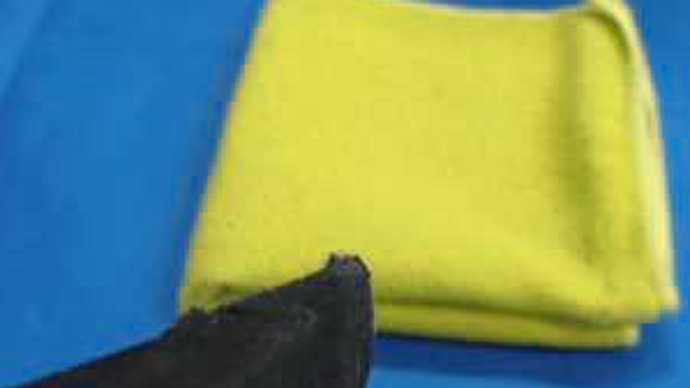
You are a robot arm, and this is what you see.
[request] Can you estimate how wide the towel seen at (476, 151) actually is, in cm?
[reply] 14.3 centimetres
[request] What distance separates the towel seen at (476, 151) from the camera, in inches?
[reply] 19.0 inches
